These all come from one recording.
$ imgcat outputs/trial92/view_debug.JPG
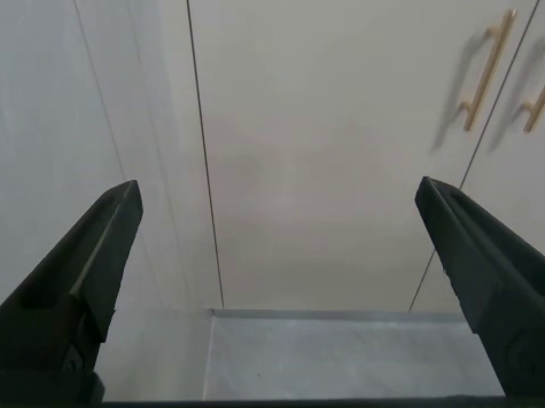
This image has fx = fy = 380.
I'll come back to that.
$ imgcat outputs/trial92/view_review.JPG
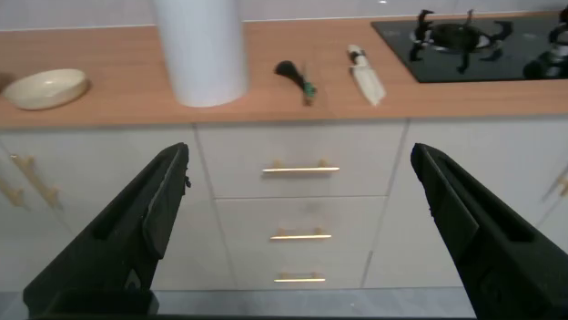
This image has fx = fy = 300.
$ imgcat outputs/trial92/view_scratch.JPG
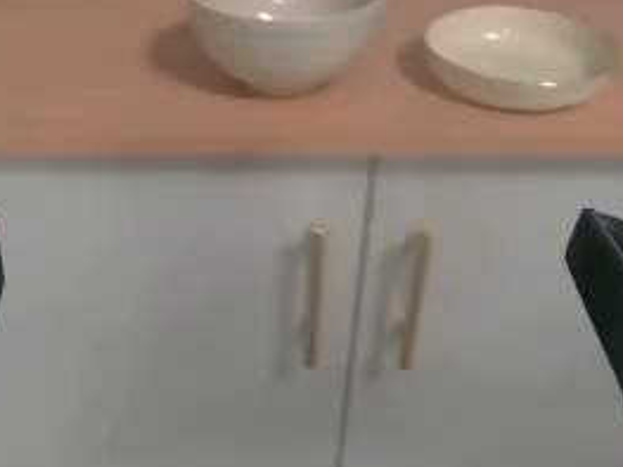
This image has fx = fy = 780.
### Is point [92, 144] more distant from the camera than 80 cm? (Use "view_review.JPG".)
No

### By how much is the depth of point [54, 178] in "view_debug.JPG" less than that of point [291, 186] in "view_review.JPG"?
41.4 cm

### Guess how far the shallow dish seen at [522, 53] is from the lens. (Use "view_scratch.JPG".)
63.0 cm

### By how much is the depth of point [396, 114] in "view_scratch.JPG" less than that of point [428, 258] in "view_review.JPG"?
27.9 cm

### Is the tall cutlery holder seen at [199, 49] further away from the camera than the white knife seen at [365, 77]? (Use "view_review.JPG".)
No

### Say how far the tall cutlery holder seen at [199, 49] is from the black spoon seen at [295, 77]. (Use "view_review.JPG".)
19.3 cm

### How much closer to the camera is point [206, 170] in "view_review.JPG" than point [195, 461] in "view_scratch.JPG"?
13.3 cm

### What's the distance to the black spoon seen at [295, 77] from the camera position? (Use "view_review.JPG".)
57.2 cm

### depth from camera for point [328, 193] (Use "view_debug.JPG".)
57.6 cm

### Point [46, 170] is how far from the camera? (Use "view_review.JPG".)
60.3 cm

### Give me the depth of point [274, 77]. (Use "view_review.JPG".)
59.3 cm

